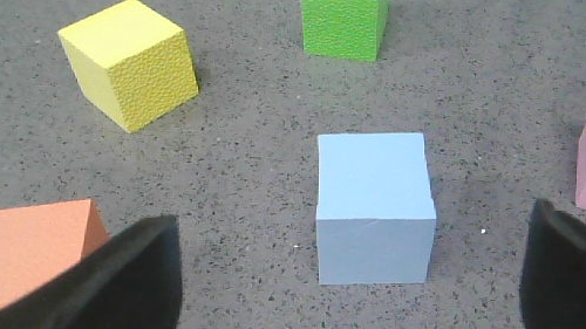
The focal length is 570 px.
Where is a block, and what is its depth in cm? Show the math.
Pixel: (128, 54)
Opposite edges: (109, 7), (157, 116)
Span in pixels = sqrt((157 - 109)^2 + (116 - 7)^2) = 119 px
Actual span: about 8.4 cm
Distance = focal length * actual span / span in pixels = 570 * 8.4 / 119 = 40.2 cm
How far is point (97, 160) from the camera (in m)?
0.387
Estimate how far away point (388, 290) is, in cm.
31.9
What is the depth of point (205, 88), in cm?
44.2
